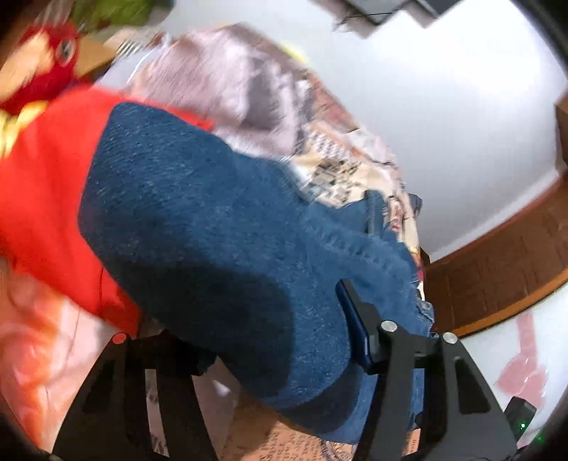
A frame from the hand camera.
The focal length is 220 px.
### Compute the depth of the point at [211, 90] in camera coordinates.
approximately 9.9 in

### Which one's nearer, the point at [352, 216] or the point at [329, 125]?
the point at [352, 216]

### Is the point at [104, 289] or the point at [160, 63] the nearer one?
the point at [104, 289]

